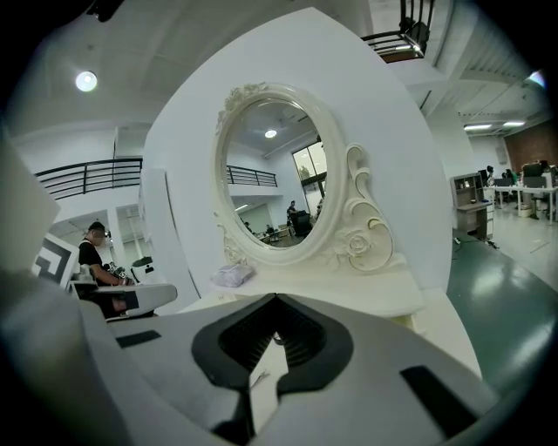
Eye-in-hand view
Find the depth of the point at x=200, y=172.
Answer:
65.0cm.
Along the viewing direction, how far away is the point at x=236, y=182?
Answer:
53.2cm.
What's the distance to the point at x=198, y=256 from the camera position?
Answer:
90.1cm.
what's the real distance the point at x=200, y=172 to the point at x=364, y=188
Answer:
78.6cm.
